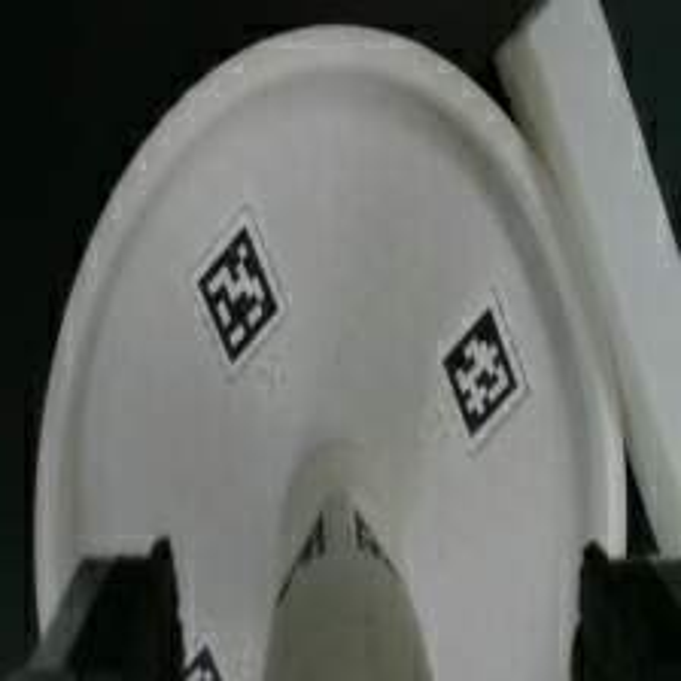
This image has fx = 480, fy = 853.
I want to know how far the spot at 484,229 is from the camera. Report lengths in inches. 6.7
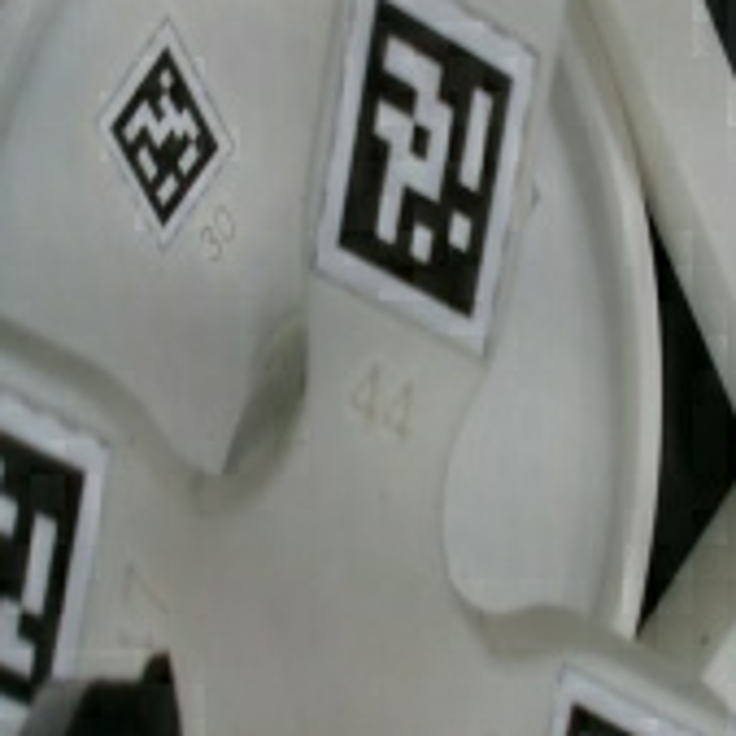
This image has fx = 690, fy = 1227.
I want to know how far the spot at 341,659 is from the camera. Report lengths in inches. 3.8
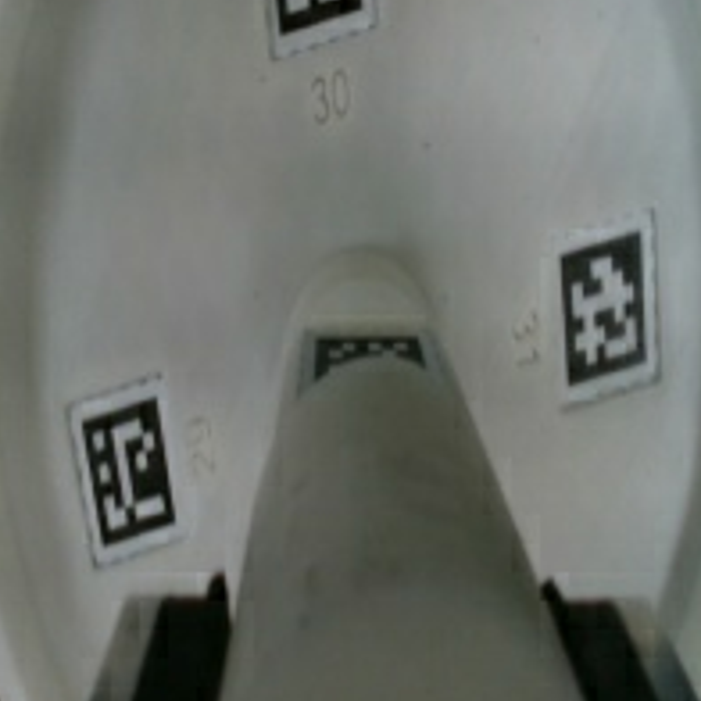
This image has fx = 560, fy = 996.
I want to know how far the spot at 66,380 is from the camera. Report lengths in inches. 5.7
